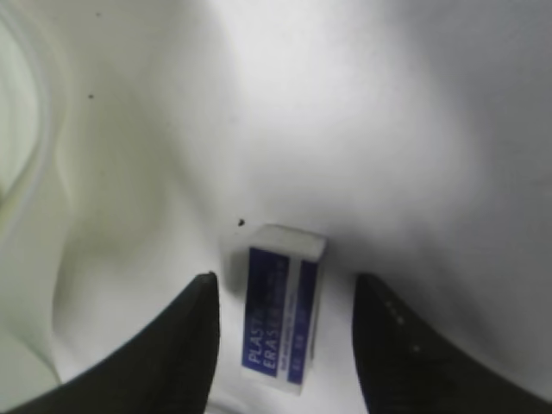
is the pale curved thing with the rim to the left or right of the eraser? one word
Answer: left
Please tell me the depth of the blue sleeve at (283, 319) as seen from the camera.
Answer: Roughly 125 millimetres from the viewpoint.
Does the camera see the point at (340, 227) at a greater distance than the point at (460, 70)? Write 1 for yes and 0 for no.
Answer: 1
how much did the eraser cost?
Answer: can't tell from the photo
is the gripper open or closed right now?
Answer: the gripper is open.
